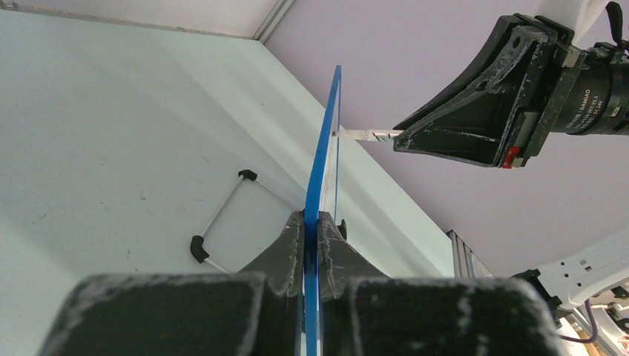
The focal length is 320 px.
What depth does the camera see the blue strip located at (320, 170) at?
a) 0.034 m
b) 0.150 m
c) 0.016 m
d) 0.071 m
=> b
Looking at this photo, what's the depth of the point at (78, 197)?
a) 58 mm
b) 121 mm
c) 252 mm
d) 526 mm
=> c
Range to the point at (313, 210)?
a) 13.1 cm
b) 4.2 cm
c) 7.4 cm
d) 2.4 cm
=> a
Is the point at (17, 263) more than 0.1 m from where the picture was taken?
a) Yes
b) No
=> a
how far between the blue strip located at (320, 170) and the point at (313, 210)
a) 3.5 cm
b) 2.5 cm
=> b
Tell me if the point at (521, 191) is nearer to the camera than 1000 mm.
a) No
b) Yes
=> b
